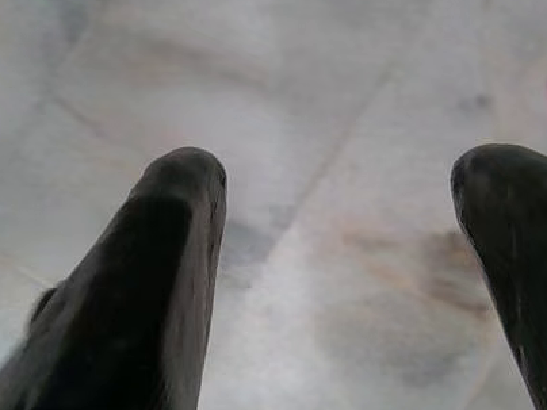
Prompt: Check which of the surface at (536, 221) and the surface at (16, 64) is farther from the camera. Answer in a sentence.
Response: The surface at (16, 64) lies farther out.

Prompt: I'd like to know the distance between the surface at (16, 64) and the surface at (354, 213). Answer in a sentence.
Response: That's roughly 0.432m.

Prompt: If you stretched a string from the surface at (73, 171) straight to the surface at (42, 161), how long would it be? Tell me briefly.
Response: Around 0.037m.

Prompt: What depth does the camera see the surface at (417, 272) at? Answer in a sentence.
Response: Its depth is about 0.681m.

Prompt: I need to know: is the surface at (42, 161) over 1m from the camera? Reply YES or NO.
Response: NO.

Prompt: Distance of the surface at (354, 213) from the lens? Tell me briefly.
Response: Approximately 0.669m.

